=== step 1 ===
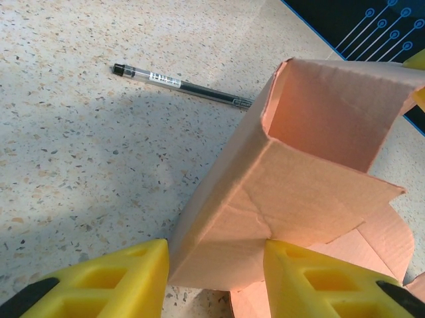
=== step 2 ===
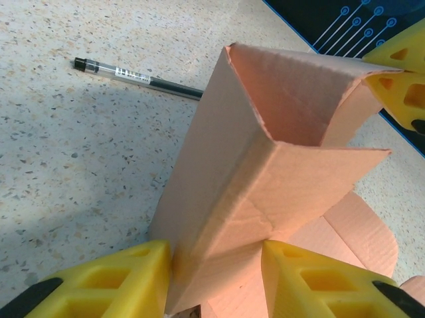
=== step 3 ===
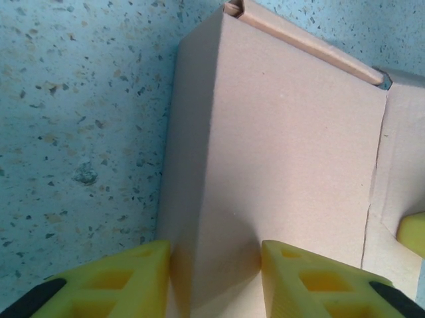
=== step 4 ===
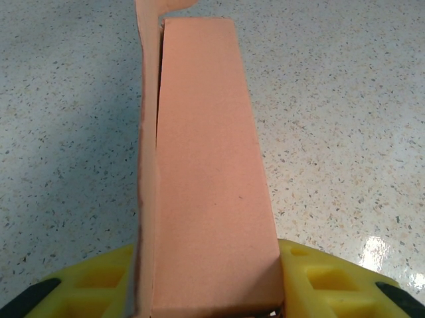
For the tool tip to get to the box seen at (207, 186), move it 0.3 cm to the left, 2.5 cm up and 0.5 cm forward.
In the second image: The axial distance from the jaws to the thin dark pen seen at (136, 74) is 13.2 cm.
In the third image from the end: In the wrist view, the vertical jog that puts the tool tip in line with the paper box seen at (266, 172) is 4.3 cm up.
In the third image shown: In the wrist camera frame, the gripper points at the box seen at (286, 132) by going up.
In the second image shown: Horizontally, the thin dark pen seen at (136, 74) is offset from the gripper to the left.
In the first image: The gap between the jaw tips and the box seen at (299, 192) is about 4.0 cm.
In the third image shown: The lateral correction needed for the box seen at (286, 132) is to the right.
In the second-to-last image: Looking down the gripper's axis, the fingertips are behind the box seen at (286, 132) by 2.3 cm.
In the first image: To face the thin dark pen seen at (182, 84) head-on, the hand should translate 2.9 cm to the left and 3.0 cm up.
